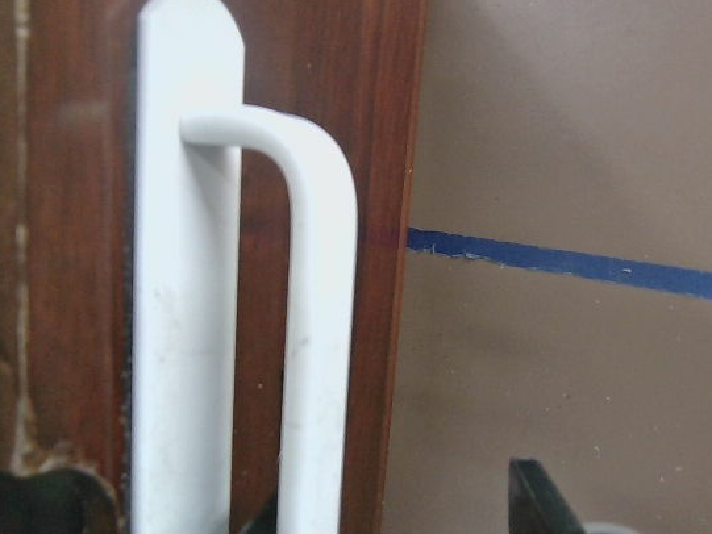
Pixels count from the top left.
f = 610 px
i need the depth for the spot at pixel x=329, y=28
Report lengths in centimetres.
about 18.3 centimetres

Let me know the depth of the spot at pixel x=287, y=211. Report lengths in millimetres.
about 168 millimetres

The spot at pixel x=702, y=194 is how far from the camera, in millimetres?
about 217 millimetres

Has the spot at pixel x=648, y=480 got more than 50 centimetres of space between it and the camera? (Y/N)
N

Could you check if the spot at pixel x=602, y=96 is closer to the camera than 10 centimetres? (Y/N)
N

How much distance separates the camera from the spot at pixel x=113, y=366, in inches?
about 5.2 inches

